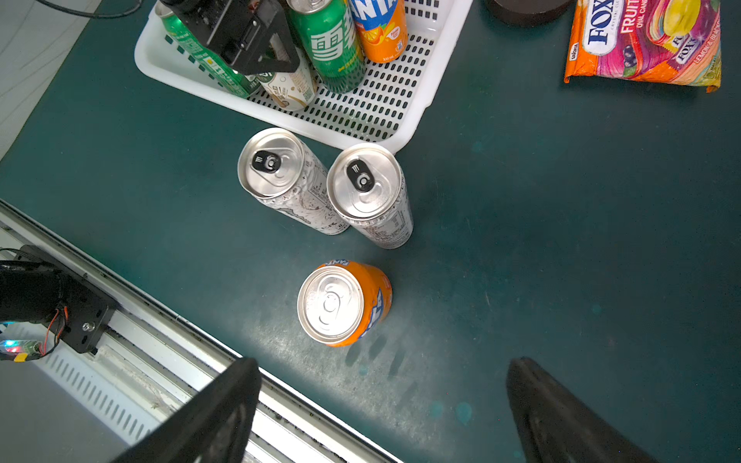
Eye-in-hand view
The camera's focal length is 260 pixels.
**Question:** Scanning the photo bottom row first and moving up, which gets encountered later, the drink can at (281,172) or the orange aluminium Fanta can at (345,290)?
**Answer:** The drink can

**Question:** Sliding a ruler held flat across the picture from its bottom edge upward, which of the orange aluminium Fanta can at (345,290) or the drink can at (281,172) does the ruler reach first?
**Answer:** The orange aluminium Fanta can

